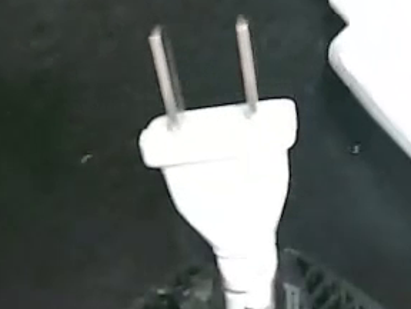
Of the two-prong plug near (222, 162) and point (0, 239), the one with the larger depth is point (0, 239).
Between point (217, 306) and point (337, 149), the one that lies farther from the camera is point (337, 149).
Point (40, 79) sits 144 millimeters from the camera.
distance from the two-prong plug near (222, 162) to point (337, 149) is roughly 50 millimeters
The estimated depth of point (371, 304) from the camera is 107 millimeters.
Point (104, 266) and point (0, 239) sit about 23 millimeters from each other.
